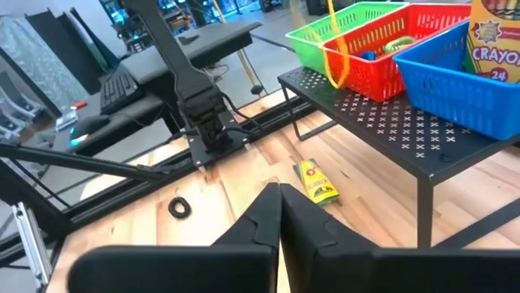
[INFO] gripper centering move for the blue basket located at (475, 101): Right by 6.1 inches, up by 0.8 inches
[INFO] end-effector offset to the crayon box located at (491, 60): Right by 8.1 inches, up by 1.8 inches, forward by 6.3 inches
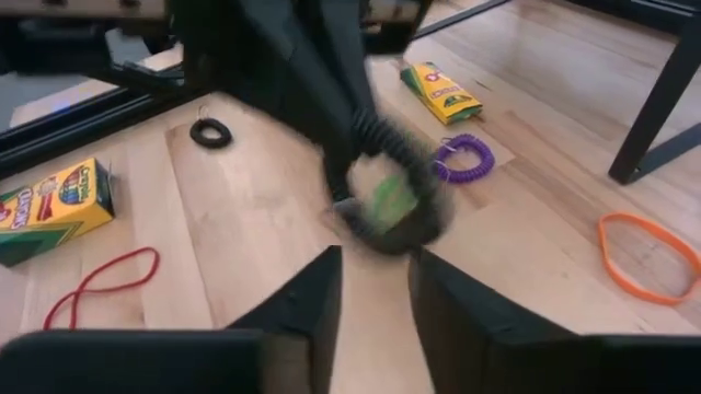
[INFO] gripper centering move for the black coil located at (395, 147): Right by 0.2 inches, up by 1.2 inches
